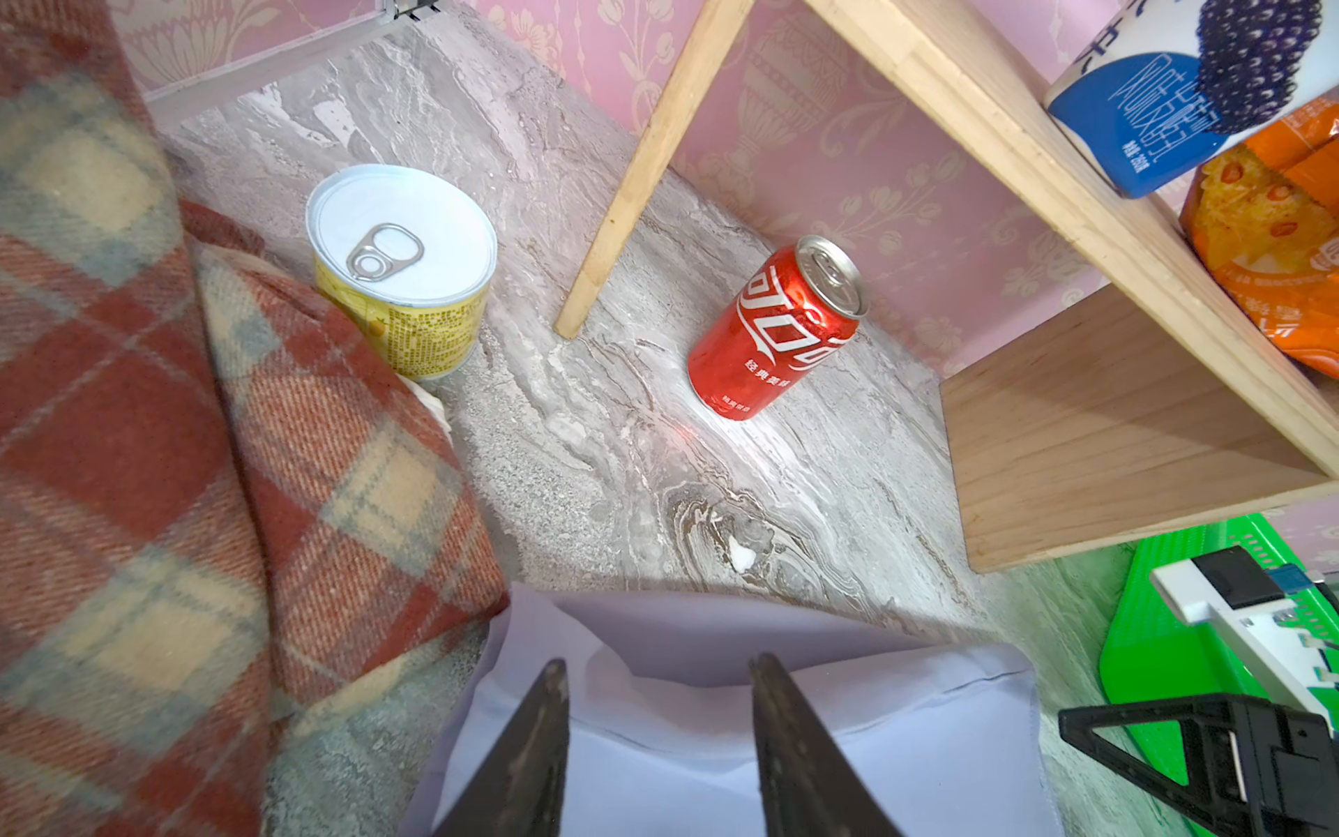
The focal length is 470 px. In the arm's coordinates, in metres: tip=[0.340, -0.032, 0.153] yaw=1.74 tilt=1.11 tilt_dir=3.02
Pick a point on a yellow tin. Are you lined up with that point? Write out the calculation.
Yellow tin: pixel (403, 268)
Spot straight below the gripper: (500, 703)
Error right in the image ≈ -0.081 m
Error up in the image ≈ 0.148 m
Image right, in the arm's axes = (cos(yaw), sin(yaw)) = (cos(1.74), sin(1.74)) = (-0.168, 0.986)
Image up, in the arm's axes = (-sin(yaw), cos(yaw)) = (-0.986, -0.168)
Move = error right × image right + error up × image up = -0.081 × (-0.168, 0.986) + 0.148 × (-0.986, -0.168) = (-0.132, -0.105) m
New position = tip + move = (0.340, -0.032) + (-0.132, -0.105) = (0.208, -0.137) m
Length of the move = √((-0.132)² + (-0.105)²) = 0.169 m
Lined up (within 0.02 m)? 0.169 ≥ 0.02, so no
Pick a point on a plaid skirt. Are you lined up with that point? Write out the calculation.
Plaid skirt: pixel (146, 436)
Spot straight below the gripper: (500, 703)
Error right in the image ≈ -0.122 m
Error up in the image ≈ 0.056 m
Image right, in the arm's axes = (cos(yaw), sin(yaw)) = (cos(1.74), sin(1.74)) = (-0.168, 0.986)
Image up, in the arm's axes = (-sin(yaw), cos(yaw)) = (-0.986, -0.168)
Move = error right × image right + error up × image up = -0.122 × (-0.168, 0.986) + 0.056 × (-0.986, -0.168) = (-0.035, -0.130) m
New position = tip + move = (0.340, -0.032) + (-0.035, -0.130) = (0.305, -0.162) m
Length of the move = √((-0.035)² + (-0.130)²) = 0.135 m
Lined up (within 0.02 m)? 0.135 ≥ 0.02, so no
